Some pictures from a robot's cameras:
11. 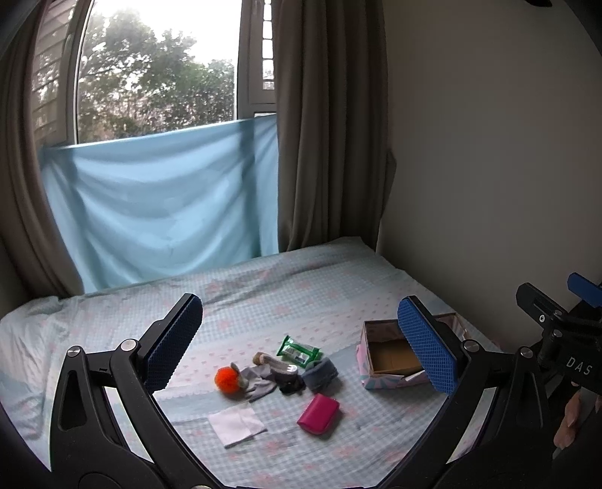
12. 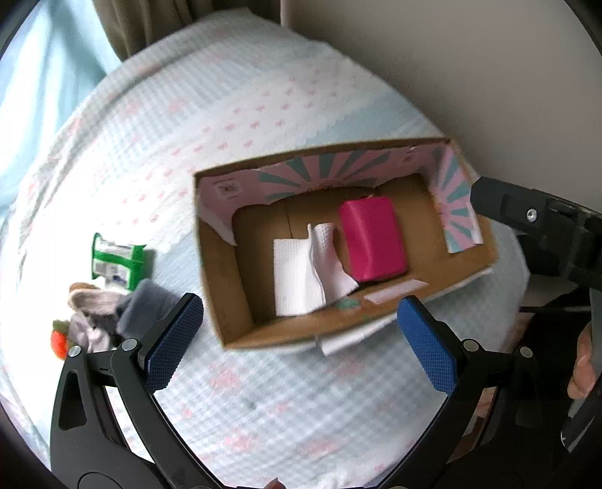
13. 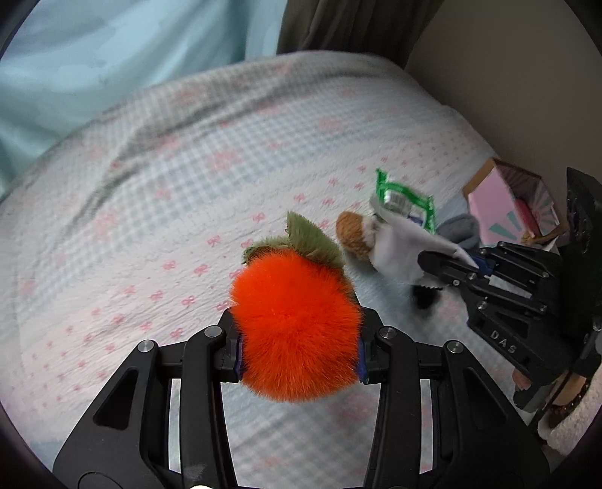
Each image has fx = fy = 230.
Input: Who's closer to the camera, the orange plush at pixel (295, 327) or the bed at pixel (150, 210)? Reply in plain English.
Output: Of the orange plush at pixel (295, 327) and the bed at pixel (150, 210), nearest the camera position is the orange plush.
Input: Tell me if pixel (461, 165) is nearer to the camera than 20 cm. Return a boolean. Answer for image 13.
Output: false
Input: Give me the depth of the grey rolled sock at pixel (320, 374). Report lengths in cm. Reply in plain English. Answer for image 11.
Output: The camera sees the grey rolled sock at pixel (320, 374) at a depth of 52.6 cm.
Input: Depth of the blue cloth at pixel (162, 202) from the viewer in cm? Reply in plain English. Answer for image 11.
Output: The estimated depth of the blue cloth at pixel (162, 202) from the camera is 96.6 cm.
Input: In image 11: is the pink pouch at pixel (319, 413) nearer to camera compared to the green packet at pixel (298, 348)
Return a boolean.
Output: true
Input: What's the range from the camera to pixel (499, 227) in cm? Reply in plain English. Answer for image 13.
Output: Along the camera's viewing axis, pixel (499, 227) is 30.4 cm out.
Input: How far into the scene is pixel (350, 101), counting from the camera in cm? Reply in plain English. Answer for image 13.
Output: Measured from the camera, pixel (350, 101) is 45.7 cm away.
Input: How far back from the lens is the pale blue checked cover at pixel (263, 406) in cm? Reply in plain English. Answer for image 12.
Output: The distance from the camera to the pale blue checked cover at pixel (263, 406) is 25.8 cm.
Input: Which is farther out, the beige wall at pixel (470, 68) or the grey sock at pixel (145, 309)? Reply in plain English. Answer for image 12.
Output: Between the beige wall at pixel (470, 68) and the grey sock at pixel (145, 309), the more distant from the lens is the beige wall.
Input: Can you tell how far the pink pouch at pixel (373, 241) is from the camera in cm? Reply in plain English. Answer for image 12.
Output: The pink pouch at pixel (373, 241) lies at roughly 27.4 cm from the camera.
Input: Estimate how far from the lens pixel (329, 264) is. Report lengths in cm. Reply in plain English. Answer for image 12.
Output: In camera coordinates, pixel (329, 264) has a depth of 29.2 cm.
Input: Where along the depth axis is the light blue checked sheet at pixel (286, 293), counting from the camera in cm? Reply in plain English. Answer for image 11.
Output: The depth at the light blue checked sheet at pixel (286, 293) is 87.7 cm.
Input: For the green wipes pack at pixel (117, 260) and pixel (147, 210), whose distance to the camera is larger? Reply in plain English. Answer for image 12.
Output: Between the green wipes pack at pixel (117, 260) and pixel (147, 210), the greater distance from the camera belongs to pixel (147, 210).
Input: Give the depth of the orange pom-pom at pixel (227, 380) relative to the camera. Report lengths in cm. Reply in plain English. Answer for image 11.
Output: From where the picture was taken, the orange pom-pom at pixel (227, 380) is about 49.1 cm away.
